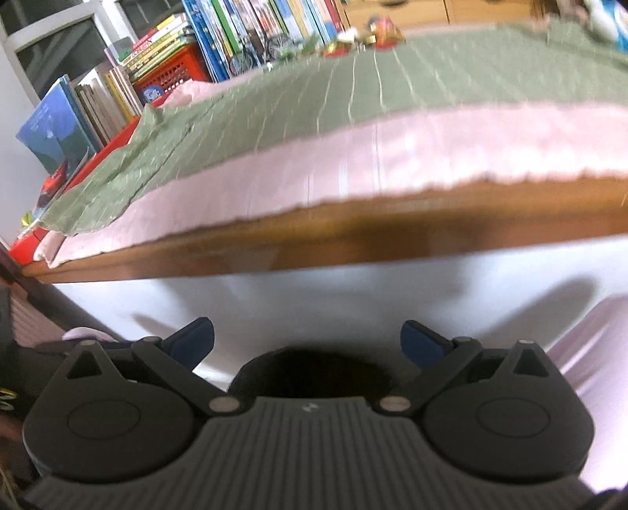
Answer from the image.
Point to the green blanket.
=> x=353, y=78
How much distance lies between the pink sheet near x=353, y=157 and the spot at x=499, y=331, point to point?
=> 29.3 centimeters
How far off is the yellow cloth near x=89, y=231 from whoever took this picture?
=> I can't find the yellow cloth in this picture.
Is distance camera to the spot at x=159, y=459 smaller than 7 centimeters? Reply YES or NO.
=> YES
